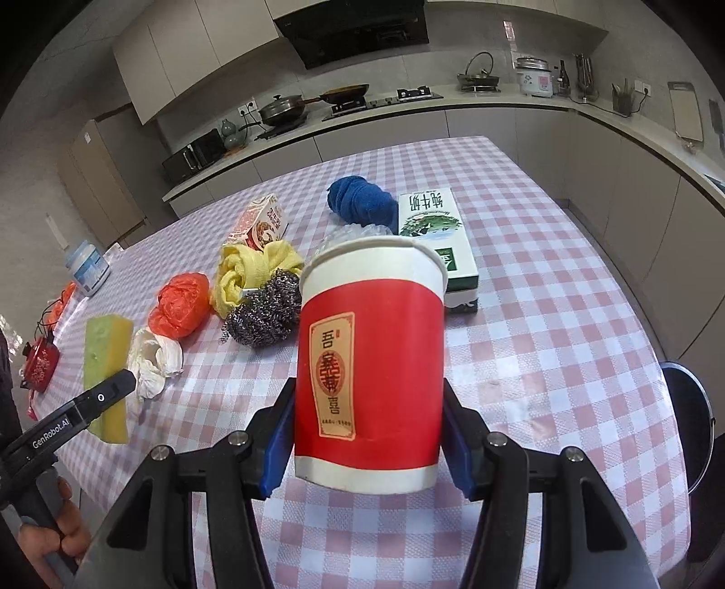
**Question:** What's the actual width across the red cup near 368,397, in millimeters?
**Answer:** 48 millimeters

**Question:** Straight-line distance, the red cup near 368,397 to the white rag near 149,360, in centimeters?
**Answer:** 30.5 centimeters

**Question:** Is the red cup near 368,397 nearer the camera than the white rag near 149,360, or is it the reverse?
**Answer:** the red cup

